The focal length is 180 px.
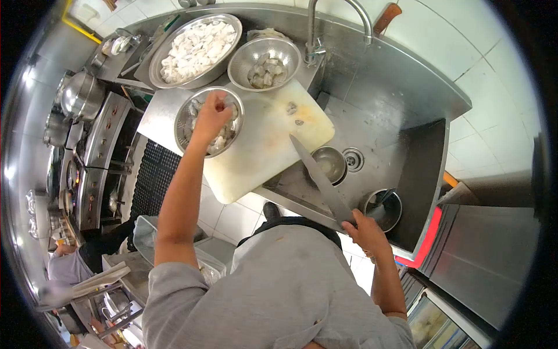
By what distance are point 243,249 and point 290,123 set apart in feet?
1.236

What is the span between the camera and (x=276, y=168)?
47.8cm

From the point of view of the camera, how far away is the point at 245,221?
1.339 metres

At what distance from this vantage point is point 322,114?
473 millimetres

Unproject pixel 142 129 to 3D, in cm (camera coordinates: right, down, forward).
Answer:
(-54.9, -20.0, 58.3)

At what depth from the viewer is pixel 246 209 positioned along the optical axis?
137.5cm

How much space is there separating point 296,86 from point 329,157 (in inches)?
14.19

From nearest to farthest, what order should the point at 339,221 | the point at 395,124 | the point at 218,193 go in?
the point at 339,221
the point at 218,193
the point at 395,124

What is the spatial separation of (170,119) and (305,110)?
49.9 centimetres

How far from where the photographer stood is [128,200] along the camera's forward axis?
5.103ft

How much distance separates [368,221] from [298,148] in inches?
9.99

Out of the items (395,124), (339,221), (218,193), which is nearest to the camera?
(339,221)

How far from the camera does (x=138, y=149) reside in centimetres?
151.5

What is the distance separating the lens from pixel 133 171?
1.542 metres

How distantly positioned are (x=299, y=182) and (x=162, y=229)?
604 millimetres

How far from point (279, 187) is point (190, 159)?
512mm

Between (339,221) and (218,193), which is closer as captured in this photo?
(339,221)

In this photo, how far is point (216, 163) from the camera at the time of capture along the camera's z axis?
0.509m

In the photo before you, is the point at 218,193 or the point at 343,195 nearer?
the point at 218,193

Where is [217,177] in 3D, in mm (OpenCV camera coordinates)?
(-160, 2, 502)

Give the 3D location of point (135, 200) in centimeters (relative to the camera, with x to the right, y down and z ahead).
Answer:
(-152.2, 26.1, 152.8)

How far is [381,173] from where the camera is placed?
741 millimetres
